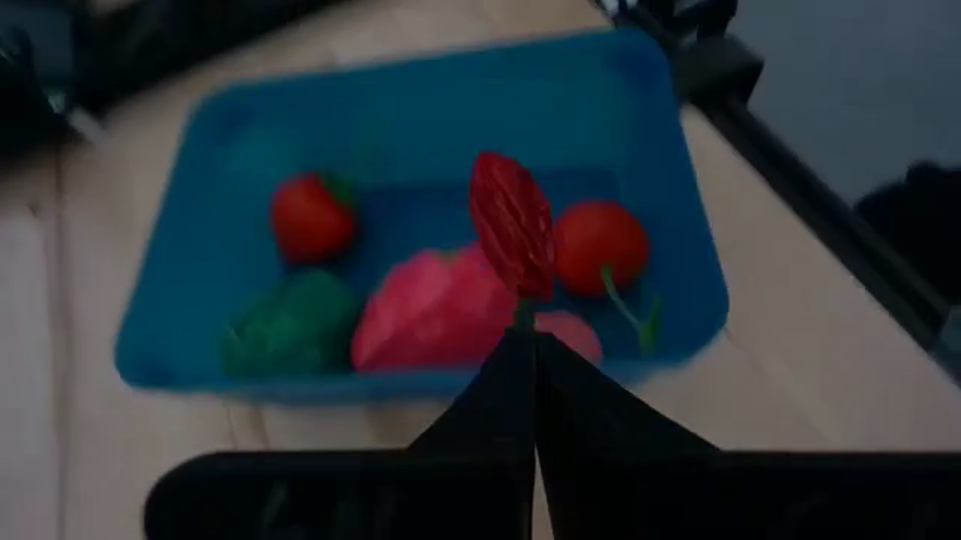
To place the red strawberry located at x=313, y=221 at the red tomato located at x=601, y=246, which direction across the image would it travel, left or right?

right

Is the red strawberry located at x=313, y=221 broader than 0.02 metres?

yep

